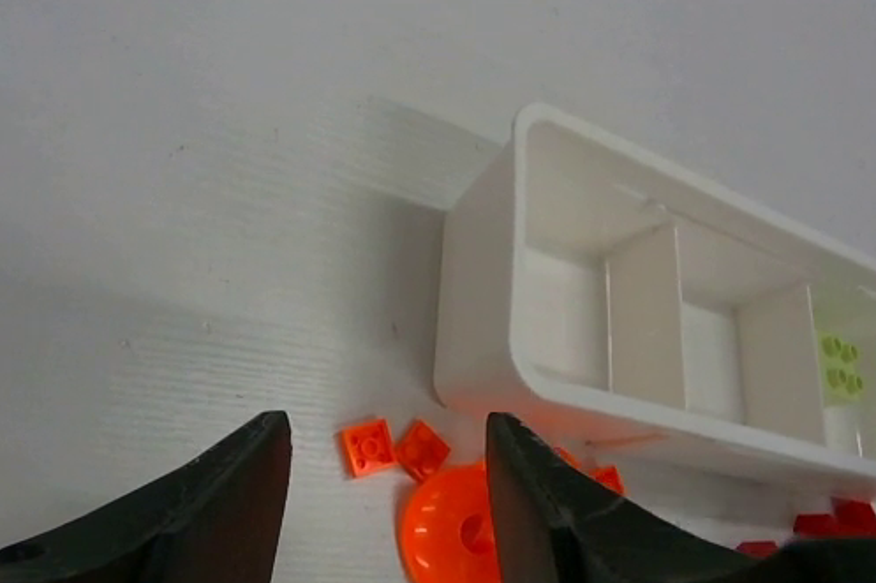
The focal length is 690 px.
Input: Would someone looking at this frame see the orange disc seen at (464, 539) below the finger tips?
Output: Yes.
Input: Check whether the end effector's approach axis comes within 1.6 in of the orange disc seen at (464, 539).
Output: No.
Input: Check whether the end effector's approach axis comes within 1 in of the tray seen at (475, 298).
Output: No.
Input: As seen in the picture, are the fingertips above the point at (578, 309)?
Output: No.
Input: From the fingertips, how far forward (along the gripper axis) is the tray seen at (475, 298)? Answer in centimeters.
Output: 7 cm.
